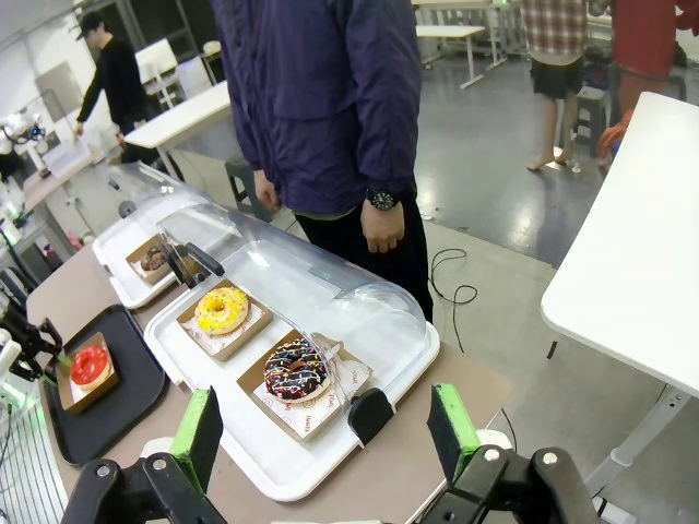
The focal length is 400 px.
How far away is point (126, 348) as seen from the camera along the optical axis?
672mm

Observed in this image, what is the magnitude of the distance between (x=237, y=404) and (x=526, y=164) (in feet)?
8.334

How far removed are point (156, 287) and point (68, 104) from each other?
5.220 m

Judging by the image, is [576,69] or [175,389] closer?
[175,389]

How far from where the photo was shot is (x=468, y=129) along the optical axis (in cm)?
300.6

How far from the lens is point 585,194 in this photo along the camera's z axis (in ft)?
6.834

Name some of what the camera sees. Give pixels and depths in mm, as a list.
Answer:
- red donut (92,366): 611 mm

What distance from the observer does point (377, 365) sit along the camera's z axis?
0.524m

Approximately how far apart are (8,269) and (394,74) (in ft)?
6.625

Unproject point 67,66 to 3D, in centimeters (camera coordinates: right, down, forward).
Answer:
(-377.7, -272.5, 379.4)

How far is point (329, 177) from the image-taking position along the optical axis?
0.768m

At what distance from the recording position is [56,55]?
11.847 feet

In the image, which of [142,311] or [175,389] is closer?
[175,389]

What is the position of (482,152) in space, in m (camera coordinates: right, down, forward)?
(0.957, -0.853, 2.673)

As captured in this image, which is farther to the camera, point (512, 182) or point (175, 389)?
point (512, 182)

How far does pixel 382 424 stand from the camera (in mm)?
448

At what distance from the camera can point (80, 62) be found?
3.907m

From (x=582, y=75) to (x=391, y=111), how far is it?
199.8 cm
